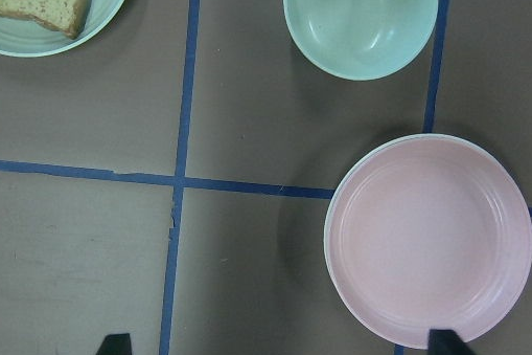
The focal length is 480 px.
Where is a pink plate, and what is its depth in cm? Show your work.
Location: (430, 241)
Edges: (325, 258), (531, 222)
Size in the image = √((531 - 325)² + (258 - 222)²) = 209 px
Physical size ≈ 20.5 cm
Distance from the camera = focal length · physical size / size in the image = 480 · 20.5 / 209 = 47.1 cm
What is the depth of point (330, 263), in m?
0.464
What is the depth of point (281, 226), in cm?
48.8
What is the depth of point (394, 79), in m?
0.482
